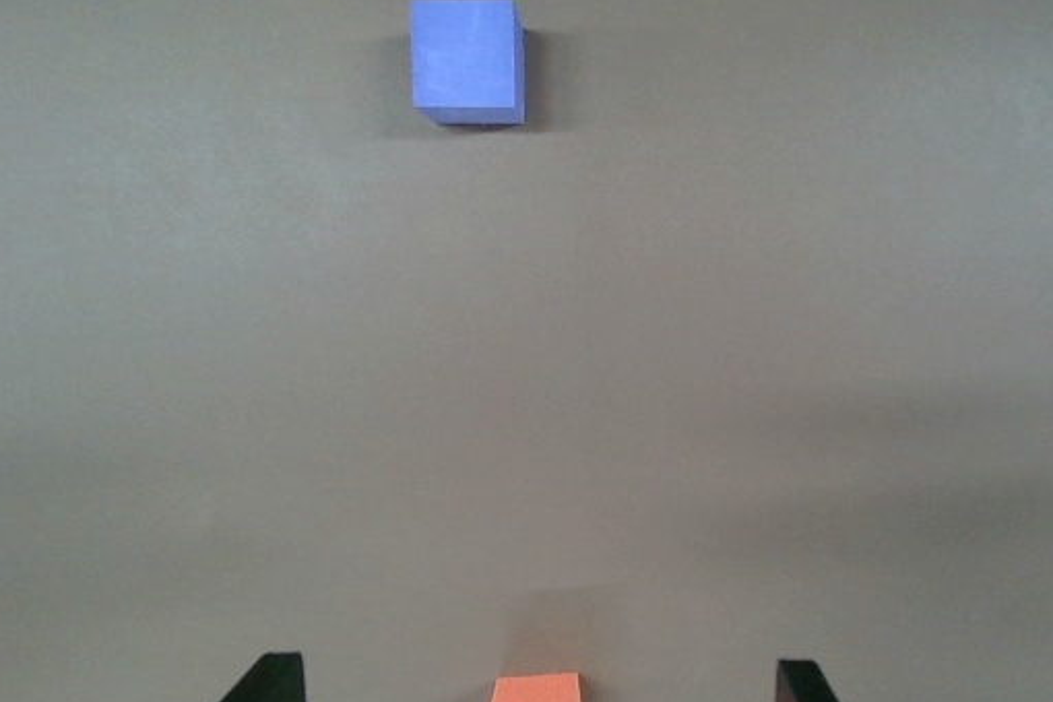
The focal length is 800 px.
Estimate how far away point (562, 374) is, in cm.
54.9
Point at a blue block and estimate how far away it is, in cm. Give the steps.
Position in the image: (467, 44)
Opposite edges: (466, 1), (466, 122)
Apparent size = 122 - 1 = 121 px
True size ≈ 6.7 cm
Distance from the camera = focal length × true size / apparent size = 800 × 6.7 / 121 = 44.3 cm
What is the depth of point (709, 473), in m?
0.56
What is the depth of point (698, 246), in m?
0.54
